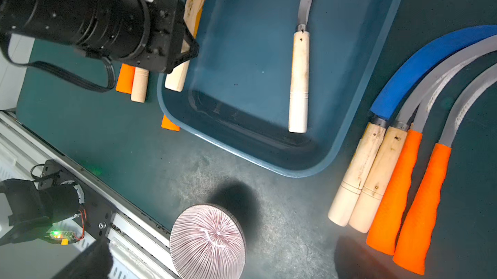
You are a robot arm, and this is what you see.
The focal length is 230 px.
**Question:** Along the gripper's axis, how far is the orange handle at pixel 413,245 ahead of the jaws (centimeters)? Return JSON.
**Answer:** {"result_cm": 12.1}

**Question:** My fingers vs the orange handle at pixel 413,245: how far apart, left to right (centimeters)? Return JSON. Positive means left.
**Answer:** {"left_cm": -22.9}

